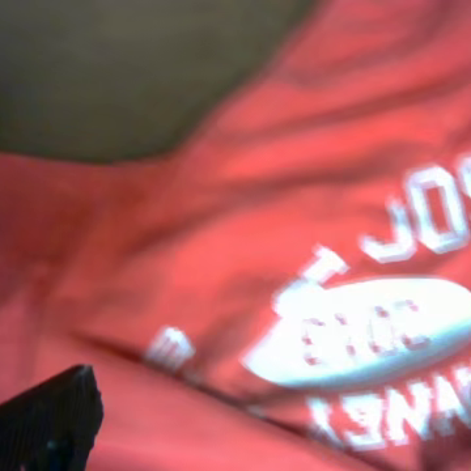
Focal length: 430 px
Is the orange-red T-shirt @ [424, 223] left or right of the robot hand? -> right
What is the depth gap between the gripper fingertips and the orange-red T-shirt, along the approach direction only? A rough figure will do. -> 18 cm
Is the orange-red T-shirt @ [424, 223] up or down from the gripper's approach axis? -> down
